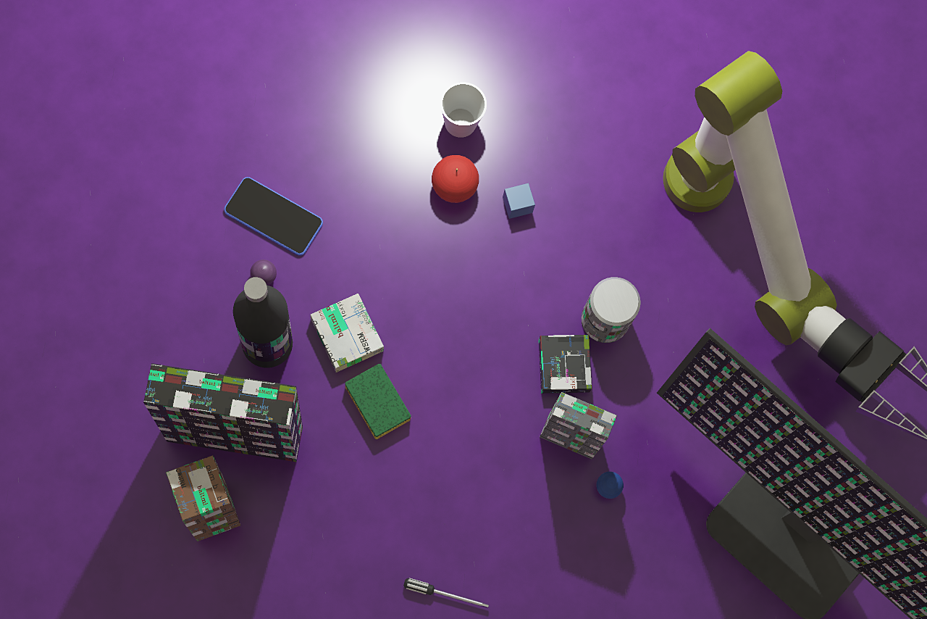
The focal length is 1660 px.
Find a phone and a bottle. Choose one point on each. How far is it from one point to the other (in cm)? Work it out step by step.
Phone: pixel (273, 216), depth ≈ 252.6 cm
Bottle: pixel (263, 324), depth ≈ 227.1 cm
Difference across the image ≈ 16.3 cm
Depth difference = 252.6 - 227.1 = 25.5 cm
Straight-line distance = √(difference across the image² + depth difference²) = √(16.3² + 25.5²) = 30.3 cm
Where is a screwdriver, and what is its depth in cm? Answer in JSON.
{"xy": [431, 590], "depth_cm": 238.6}
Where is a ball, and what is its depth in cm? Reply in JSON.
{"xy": [610, 485], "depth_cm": 241.7}
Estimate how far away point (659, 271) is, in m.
2.550
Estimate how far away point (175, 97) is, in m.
2.575
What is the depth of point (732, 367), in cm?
208.0
